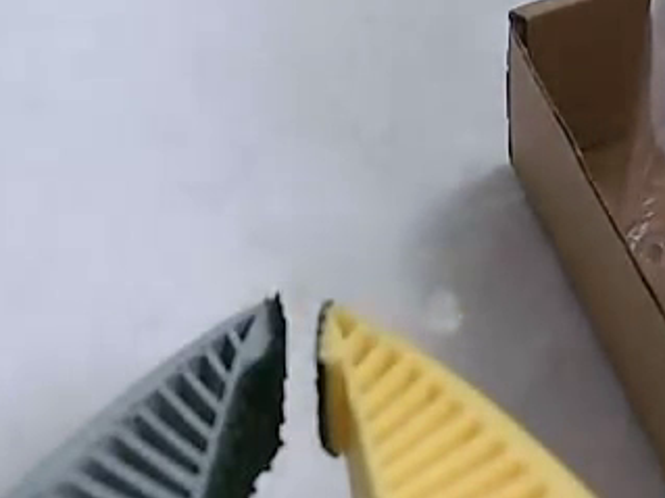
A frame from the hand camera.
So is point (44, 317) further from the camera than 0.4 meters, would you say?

No

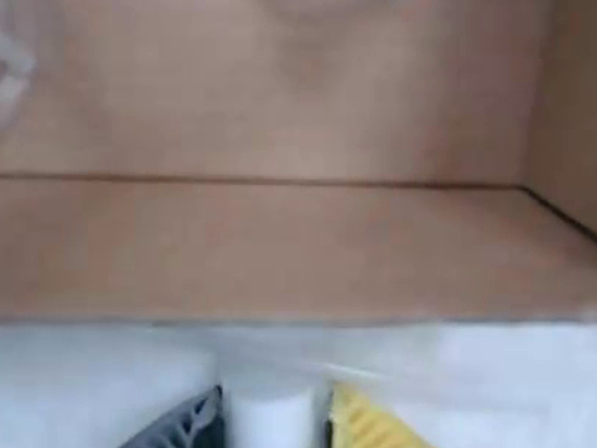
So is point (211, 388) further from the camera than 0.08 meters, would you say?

Yes

